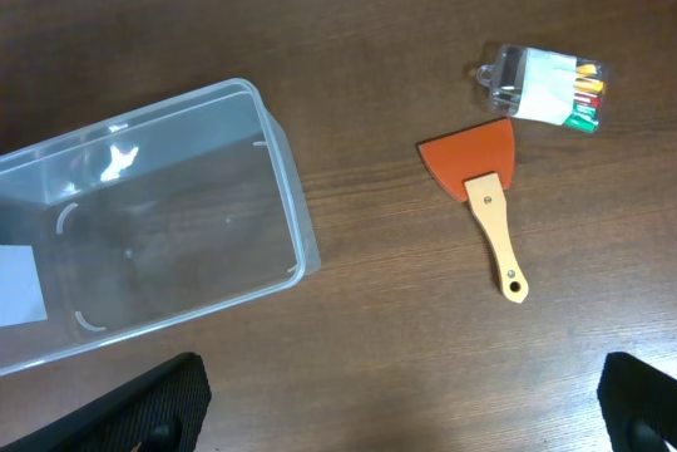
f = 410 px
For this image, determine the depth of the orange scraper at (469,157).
41.9 cm
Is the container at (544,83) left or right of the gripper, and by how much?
14.1 cm to the right
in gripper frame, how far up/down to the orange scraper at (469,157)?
4.0 cm down
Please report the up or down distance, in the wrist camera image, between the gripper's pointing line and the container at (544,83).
3.2 cm up
